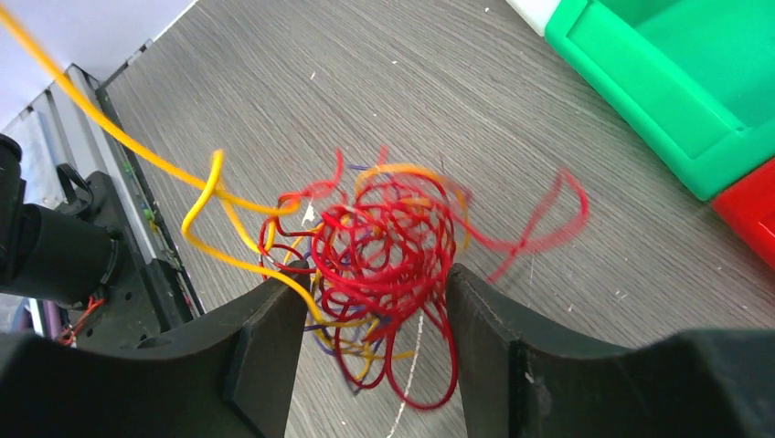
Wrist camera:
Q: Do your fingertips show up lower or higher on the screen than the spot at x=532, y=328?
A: Higher.
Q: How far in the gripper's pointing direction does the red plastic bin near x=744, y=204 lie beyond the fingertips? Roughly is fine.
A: 0.02 m.
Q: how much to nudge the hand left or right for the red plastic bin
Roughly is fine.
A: Right by 0.14 m.
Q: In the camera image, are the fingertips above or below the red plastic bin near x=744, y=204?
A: Below.
